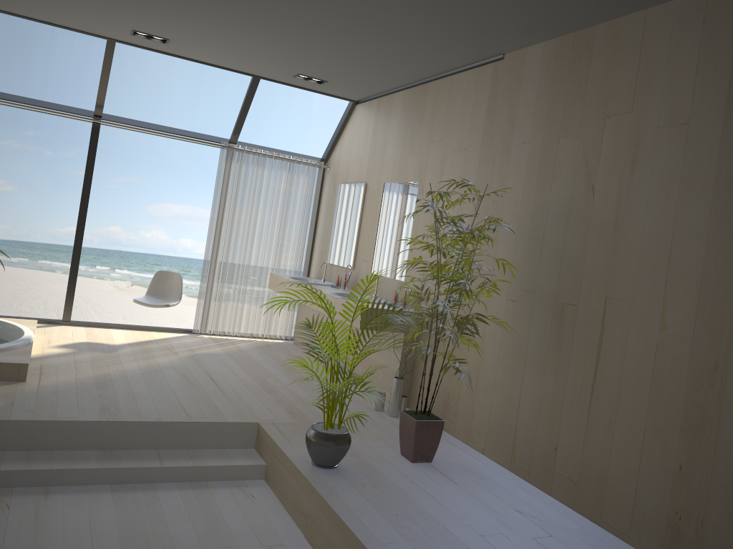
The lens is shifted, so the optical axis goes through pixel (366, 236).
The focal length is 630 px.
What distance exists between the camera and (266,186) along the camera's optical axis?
23.1 feet

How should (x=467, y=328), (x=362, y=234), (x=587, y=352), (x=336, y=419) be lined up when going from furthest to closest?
(x=362, y=234), (x=336, y=419), (x=467, y=328), (x=587, y=352)

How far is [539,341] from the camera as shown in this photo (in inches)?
151

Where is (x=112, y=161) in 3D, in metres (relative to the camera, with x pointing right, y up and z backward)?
(-6.39, 1.88, -15.95)

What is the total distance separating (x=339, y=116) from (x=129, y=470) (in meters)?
14.6

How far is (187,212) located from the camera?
16617 millimetres

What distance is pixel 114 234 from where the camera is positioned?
16055mm

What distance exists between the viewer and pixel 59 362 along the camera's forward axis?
4.89 m

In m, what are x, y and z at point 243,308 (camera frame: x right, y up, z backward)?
(-1.36, -0.79, -6.97)

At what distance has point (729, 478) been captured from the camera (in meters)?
2.70

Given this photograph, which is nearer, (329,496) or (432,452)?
(329,496)

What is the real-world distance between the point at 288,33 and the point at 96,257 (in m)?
12.9

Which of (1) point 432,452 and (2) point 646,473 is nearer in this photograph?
(2) point 646,473

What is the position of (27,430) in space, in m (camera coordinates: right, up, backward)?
(-1.90, -1.09, -3.55)

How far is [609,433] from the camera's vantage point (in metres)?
3.29

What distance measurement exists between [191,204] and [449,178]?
41.9 ft

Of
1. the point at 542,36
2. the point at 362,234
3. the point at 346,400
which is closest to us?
the point at 542,36

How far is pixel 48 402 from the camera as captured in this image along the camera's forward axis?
3912 millimetres

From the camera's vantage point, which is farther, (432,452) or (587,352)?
(432,452)

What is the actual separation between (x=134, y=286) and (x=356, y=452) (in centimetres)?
1378

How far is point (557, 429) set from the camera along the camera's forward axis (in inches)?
142

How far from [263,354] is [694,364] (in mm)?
4320

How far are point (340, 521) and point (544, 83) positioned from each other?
2.91 m
